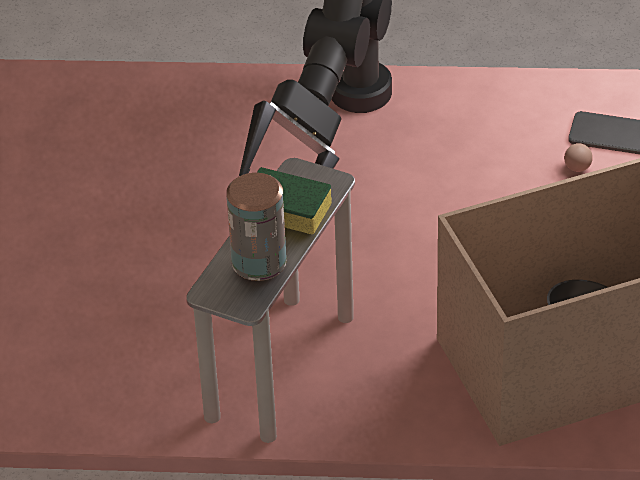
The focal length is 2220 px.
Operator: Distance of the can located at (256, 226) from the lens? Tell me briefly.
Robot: It's roughly 8ft from the lens.
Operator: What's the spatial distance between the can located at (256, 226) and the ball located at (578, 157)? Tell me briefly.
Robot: Roughly 2ft in a straight line.
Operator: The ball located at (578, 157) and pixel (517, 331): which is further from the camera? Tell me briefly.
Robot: The more distant is the ball located at (578, 157).
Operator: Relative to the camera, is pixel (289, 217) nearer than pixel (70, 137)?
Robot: Yep.
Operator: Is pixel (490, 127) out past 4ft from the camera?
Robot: Yep.
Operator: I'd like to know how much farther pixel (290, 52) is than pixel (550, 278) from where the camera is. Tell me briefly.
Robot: It's 5ft deeper.
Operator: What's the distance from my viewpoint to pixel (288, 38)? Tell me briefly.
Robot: I'd say 15ft.
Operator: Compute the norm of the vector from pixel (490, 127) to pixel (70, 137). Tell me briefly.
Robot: My estimate is 2ft.
